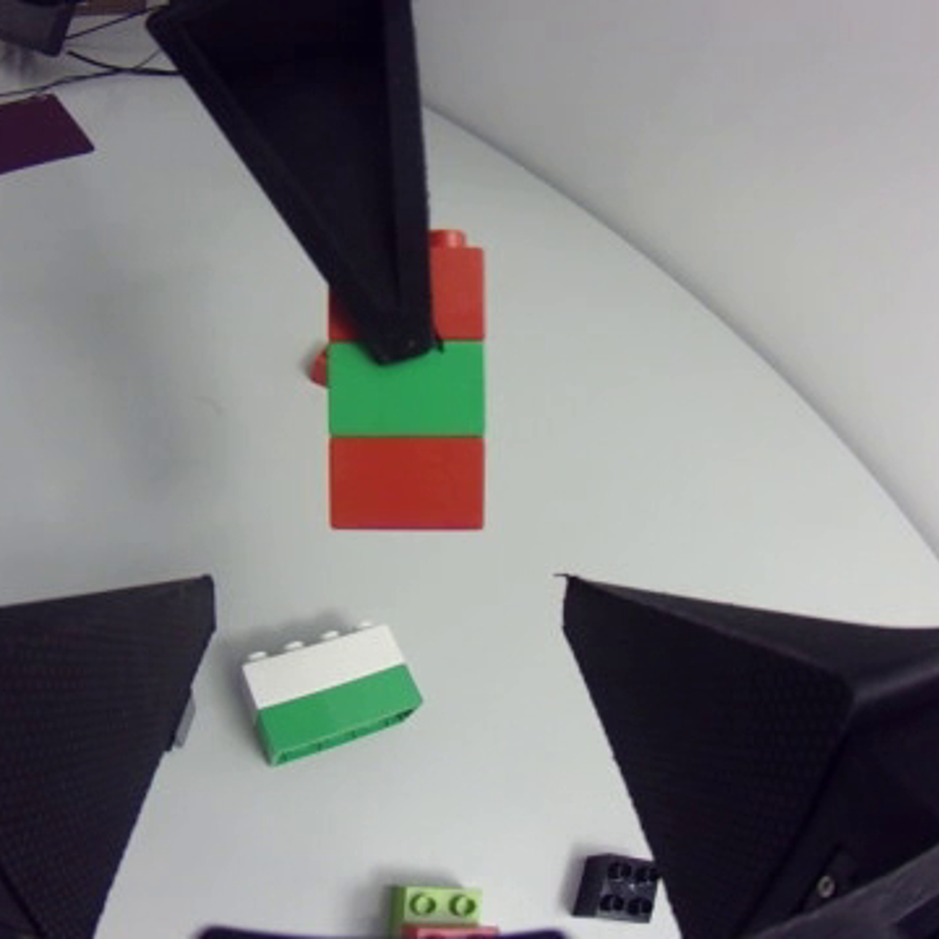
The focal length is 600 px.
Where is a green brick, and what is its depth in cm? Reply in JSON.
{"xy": [410, 400], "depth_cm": 11.8}
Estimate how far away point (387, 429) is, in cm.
11.8
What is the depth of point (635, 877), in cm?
19.3
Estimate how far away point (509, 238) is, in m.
0.58
